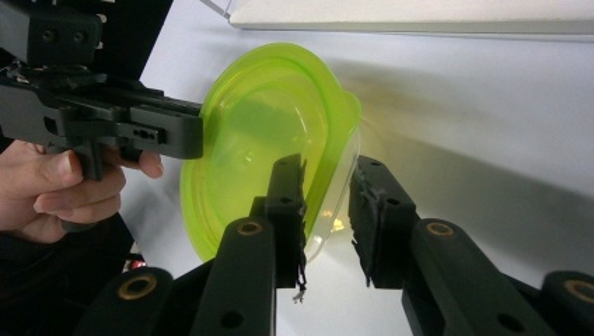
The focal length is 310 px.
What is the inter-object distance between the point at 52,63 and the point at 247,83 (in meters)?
0.13

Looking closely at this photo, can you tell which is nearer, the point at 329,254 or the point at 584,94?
the point at 584,94

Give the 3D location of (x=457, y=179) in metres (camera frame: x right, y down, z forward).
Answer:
(0.070, 0.005, 0.132)

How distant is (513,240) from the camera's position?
11.4 cm

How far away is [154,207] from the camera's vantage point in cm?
32.1

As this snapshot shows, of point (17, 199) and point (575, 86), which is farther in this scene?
point (17, 199)

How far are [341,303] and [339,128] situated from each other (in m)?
0.10

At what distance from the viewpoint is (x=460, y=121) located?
0.450 ft

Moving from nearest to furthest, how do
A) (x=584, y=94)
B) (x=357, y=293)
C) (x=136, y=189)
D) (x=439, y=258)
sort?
(x=439, y=258), (x=584, y=94), (x=357, y=293), (x=136, y=189)

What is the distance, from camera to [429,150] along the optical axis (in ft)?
0.47

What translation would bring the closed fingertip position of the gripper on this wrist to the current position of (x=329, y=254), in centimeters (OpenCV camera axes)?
(0.9, 4.1, 5.4)

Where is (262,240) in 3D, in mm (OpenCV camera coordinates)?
(-7, 15, 64)

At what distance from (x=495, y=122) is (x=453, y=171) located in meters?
0.03

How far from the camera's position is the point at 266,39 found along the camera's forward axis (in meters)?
0.26

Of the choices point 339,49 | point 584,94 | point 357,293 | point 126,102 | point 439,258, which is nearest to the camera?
point 439,258

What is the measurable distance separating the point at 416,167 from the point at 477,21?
0.07 m

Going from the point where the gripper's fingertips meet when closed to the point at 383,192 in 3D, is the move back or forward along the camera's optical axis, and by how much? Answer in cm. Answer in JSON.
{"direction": "back", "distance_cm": 3.7}

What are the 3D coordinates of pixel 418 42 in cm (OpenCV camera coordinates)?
(6.5, -6.6, 16.1)

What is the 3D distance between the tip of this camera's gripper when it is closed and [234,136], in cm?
6.5

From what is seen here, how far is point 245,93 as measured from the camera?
15.4 cm

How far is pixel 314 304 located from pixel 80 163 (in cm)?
16.3

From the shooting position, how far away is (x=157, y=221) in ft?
1.01

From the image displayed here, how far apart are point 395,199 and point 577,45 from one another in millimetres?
108

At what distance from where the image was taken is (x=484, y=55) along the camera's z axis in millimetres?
137

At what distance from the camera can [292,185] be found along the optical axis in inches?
3.30

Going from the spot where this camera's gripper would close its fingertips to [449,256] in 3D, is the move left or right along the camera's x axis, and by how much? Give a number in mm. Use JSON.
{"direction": "right", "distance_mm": 20}
